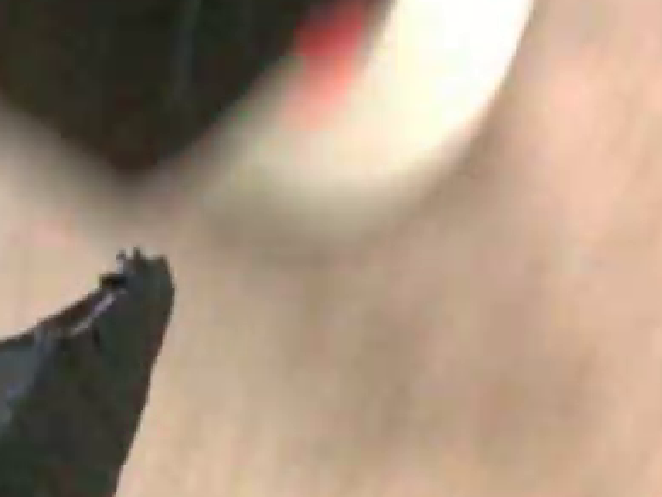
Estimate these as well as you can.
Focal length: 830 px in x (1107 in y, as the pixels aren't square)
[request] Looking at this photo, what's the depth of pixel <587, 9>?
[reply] about 58.4 cm
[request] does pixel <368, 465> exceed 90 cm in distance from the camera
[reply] no
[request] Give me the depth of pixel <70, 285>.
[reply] about 49.9 cm
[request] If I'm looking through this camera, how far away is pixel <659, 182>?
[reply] about 52.3 cm
